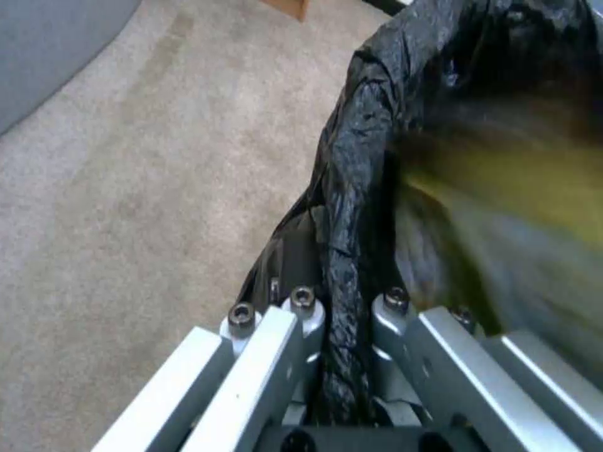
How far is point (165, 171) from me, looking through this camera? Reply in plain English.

The camera is 52 centimetres from point (165, 171).

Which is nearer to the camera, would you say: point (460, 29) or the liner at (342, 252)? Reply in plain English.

The liner at (342, 252) is nearer the lens.

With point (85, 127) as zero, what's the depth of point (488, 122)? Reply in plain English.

Just about -34 centimetres.

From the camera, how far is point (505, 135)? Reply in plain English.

Point (505, 135) sits about 17 centimetres away.

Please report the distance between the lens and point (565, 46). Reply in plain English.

It's 14 centimetres away.

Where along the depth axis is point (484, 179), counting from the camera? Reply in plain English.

I'd estimate 19 centimetres.

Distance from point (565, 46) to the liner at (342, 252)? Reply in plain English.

Around 14 centimetres.

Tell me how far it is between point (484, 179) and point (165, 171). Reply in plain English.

48 centimetres or so.

